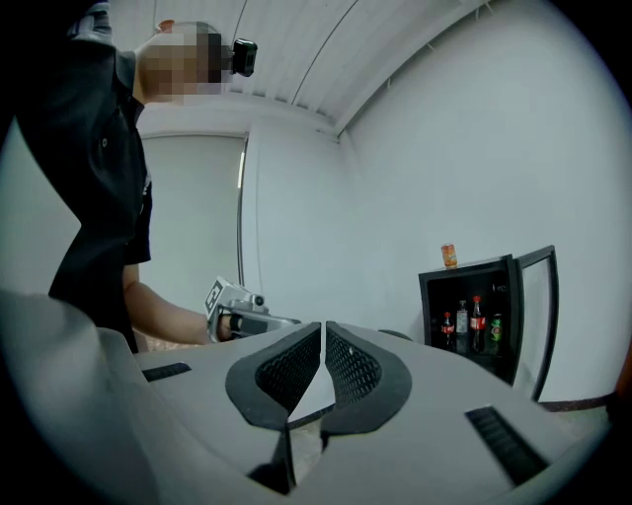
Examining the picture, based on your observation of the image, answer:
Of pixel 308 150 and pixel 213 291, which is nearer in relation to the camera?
pixel 213 291

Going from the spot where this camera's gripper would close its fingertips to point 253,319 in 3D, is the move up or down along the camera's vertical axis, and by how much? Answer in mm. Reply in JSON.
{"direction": "down", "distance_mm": 44}

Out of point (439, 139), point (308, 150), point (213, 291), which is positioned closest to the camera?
point (213, 291)

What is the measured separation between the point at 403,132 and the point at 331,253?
1160 millimetres

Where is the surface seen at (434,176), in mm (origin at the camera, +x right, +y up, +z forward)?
(765, 492, 776)

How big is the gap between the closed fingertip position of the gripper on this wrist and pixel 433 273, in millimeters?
636

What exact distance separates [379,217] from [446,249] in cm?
65.2

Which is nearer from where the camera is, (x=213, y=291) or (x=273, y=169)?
(x=213, y=291)

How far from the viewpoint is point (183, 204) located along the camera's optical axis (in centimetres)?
83.8

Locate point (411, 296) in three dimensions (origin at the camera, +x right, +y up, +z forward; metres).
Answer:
(0.658, -0.327, 0.940)

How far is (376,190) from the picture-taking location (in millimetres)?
1194

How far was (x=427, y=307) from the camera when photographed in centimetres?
53.3

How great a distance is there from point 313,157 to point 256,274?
118.1cm

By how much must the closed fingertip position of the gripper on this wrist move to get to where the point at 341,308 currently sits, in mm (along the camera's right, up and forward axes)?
(173, -374, 948)

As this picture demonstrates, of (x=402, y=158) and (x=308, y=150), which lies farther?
(x=308, y=150)

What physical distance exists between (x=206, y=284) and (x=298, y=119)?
1.760m

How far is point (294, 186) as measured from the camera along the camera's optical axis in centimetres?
112.5

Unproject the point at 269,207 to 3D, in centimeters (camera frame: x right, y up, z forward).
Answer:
(-34.7, 30.1, 99.5)

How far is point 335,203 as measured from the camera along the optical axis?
126.5 cm

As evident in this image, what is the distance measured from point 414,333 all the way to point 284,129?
6.910 feet

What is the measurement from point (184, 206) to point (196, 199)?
0.101 m

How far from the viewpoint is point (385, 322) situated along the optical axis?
1090mm

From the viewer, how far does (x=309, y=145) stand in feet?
4.340

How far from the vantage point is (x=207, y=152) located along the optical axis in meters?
0.975

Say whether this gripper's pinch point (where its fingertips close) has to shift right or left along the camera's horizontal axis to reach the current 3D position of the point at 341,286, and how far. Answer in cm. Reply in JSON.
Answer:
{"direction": "right", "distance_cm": 17.7}

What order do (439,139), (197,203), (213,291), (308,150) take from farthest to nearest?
(308,150) > (197,203) > (439,139) > (213,291)

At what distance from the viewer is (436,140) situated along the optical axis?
2.337 ft
